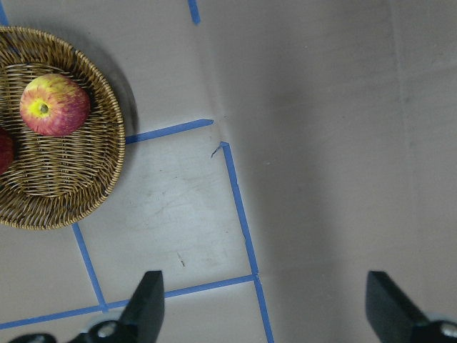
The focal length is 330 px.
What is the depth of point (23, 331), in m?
0.51
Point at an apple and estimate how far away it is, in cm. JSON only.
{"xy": [54, 107], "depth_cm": 36.7}
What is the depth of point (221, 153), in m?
0.45
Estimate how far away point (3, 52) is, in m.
0.41
